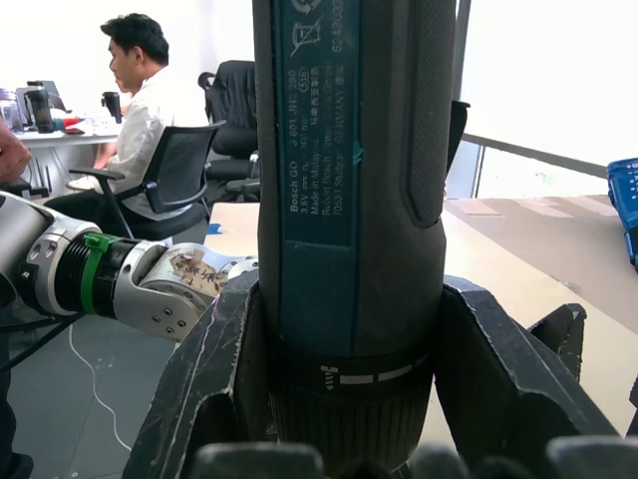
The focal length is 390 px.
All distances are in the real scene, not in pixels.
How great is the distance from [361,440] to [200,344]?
3.9 centimetres

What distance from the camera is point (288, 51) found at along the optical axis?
0.06m

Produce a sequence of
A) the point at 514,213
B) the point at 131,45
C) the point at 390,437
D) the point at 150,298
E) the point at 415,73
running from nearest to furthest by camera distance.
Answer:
the point at 415,73, the point at 390,437, the point at 150,298, the point at 514,213, the point at 131,45

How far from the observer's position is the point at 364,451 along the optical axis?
0.08 m

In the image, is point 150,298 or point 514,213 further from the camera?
point 514,213

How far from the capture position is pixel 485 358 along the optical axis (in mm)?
63

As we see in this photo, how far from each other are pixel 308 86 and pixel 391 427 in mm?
67

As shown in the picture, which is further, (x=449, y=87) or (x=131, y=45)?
(x=131, y=45)

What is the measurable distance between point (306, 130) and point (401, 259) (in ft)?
0.09

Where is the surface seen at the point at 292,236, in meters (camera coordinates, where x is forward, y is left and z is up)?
(0.068, 0.005, 0.000)

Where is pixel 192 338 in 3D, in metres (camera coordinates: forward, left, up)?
(0.067, 0.022, -0.018)

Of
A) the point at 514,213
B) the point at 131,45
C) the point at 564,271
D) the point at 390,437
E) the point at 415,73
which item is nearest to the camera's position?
the point at 415,73

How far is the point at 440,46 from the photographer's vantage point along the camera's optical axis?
0.201 ft

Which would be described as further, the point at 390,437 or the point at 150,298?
the point at 150,298

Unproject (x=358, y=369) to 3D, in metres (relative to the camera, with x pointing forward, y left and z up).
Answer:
(0.073, -0.007, -0.025)

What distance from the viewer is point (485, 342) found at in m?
0.06

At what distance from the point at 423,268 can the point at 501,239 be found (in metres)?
0.53

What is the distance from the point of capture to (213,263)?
0.25m

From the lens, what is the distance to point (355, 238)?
0.213ft

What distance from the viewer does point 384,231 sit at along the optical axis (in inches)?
2.56

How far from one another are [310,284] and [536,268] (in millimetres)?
464

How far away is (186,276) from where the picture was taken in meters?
0.24
